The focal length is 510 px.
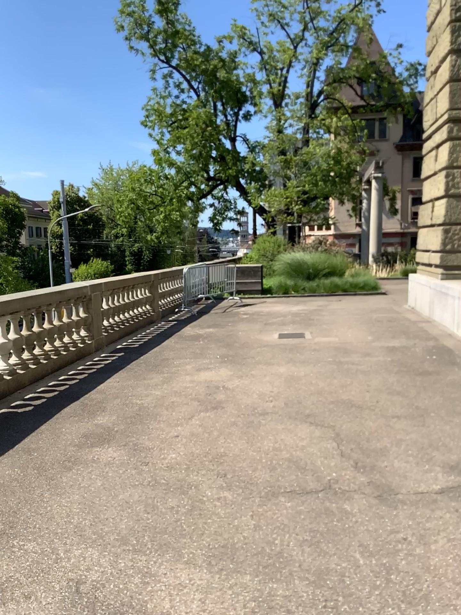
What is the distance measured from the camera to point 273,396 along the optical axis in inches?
197

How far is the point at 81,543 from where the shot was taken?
8.95ft

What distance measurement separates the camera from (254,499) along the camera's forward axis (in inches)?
121

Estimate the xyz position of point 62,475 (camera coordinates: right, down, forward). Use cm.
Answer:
(-117, 122, 357)

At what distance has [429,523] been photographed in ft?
8.94

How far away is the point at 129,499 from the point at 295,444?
1.33m

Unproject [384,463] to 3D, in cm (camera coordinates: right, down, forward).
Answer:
(106, 111, 349)

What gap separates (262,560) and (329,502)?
0.70 meters

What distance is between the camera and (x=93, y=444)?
4.13 metres

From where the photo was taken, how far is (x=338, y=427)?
4172 millimetres

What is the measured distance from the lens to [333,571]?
7.74ft

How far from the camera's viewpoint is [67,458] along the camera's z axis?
3865 mm

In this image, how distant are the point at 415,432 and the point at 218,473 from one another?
1646 mm

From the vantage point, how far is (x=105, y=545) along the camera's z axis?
8.84 ft

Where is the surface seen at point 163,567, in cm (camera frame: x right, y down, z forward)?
(-32, 129, 247)
